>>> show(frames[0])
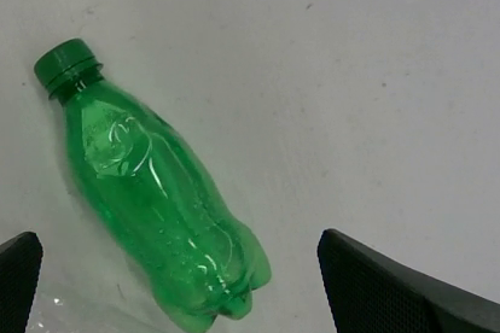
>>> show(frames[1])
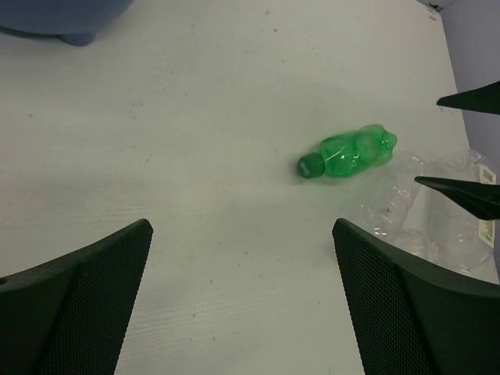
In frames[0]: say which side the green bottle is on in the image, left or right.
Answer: Left
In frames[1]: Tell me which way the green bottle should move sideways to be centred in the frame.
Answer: Left
